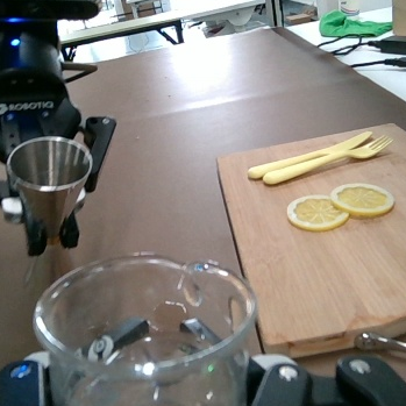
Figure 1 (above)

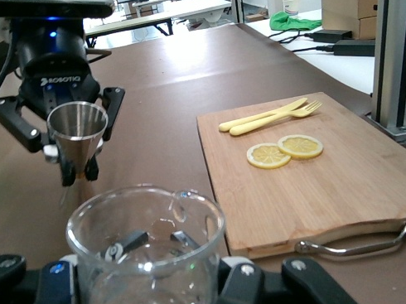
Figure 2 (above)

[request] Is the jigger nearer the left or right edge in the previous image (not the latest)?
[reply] left
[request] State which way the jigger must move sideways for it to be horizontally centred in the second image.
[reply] right
